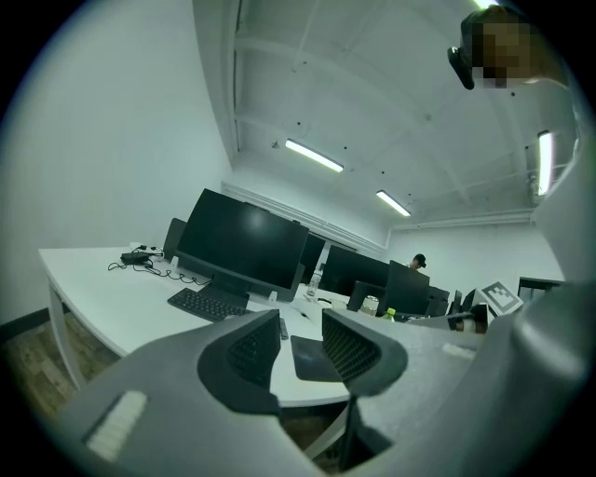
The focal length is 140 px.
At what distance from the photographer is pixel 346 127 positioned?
2.06 metres

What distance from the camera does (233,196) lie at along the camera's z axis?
3.06 metres

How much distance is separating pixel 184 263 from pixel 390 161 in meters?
3.44

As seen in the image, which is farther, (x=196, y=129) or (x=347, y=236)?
(x=347, y=236)

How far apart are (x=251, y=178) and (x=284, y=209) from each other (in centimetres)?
117.7

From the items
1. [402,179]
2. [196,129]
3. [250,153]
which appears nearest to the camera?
[196,129]

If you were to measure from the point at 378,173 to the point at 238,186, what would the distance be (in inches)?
125.70

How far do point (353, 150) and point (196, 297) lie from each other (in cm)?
323.1

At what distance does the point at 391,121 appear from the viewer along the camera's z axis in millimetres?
1615

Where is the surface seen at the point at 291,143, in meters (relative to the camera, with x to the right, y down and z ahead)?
(-0.116, -1.701, 2.187)

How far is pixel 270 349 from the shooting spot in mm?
81

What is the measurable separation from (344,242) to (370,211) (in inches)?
53.23

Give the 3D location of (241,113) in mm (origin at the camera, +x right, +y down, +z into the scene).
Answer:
(-1191, -2655, 2240)

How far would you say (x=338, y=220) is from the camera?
3662 mm

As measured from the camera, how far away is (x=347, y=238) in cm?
361.6

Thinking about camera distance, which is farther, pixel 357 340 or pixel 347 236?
pixel 347 236

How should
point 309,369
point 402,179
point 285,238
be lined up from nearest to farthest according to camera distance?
point 309,369, point 285,238, point 402,179

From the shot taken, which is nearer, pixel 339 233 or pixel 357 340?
pixel 357 340

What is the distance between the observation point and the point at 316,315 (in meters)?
0.62

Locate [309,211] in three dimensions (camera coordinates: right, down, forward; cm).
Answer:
(28.1, -72.6, 350.7)

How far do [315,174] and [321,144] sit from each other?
3.101ft

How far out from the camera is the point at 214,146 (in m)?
2.06

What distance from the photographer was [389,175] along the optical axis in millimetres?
2649
